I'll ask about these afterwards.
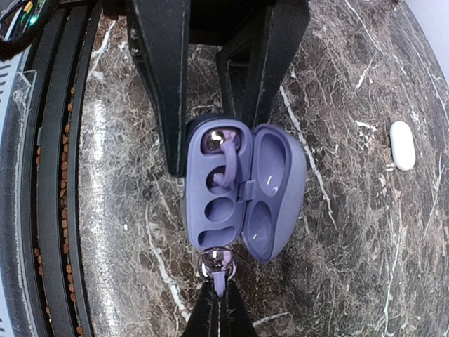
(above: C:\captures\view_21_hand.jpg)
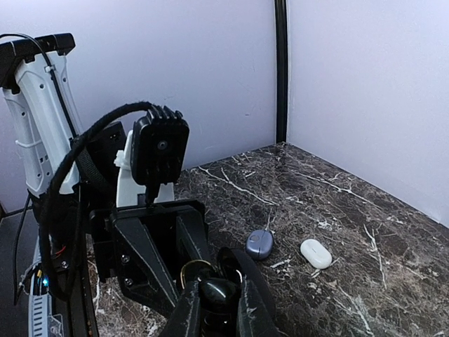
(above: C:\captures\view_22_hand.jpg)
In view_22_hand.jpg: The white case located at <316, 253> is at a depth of 36.8 centimetres.
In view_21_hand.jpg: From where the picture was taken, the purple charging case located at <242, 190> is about 10.3 centimetres away.
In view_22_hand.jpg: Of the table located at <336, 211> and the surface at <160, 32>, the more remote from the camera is the surface at <160, 32>.
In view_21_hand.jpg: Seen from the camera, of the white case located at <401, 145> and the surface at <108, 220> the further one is the white case located at <401, 145>.
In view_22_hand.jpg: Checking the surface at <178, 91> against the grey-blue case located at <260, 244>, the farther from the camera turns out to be the surface at <178, 91>.
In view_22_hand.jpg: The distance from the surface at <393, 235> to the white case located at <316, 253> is 20.5 centimetres.
